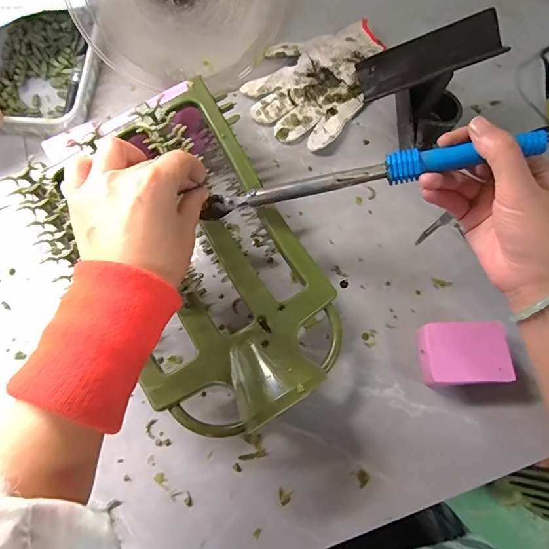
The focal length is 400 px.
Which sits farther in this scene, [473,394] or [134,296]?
[473,394]

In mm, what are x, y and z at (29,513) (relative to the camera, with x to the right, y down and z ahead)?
(-111, 109, 181)

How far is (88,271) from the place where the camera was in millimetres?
237

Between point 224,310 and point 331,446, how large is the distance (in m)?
0.159

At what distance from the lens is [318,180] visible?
33.4 centimetres

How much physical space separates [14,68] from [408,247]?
0.516 meters

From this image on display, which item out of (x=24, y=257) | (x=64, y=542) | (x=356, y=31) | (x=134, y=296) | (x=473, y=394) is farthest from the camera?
(x=356, y=31)

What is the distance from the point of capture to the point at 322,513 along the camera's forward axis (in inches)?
13.15

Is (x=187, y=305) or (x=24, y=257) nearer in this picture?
(x=187, y=305)

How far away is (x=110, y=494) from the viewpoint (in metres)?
0.340

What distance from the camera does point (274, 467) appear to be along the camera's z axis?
0.347m

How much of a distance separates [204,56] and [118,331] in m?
0.389

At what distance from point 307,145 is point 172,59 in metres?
0.192

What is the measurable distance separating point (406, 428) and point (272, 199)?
23.8cm

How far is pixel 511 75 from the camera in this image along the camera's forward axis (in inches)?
20.38

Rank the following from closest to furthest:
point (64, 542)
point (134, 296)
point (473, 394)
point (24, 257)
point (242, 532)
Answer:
point (64, 542), point (134, 296), point (242, 532), point (473, 394), point (24, 257)

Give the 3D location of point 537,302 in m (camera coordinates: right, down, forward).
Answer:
(0.193, 0.021, 0.292)

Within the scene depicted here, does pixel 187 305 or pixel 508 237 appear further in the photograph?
pixel 187 305

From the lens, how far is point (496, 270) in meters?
0.311

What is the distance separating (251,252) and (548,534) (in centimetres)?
103.9

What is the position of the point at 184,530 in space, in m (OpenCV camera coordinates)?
(-0.075, 0.212, 0.330)

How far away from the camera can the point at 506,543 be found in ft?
3.066

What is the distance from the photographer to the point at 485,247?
32.1 cm
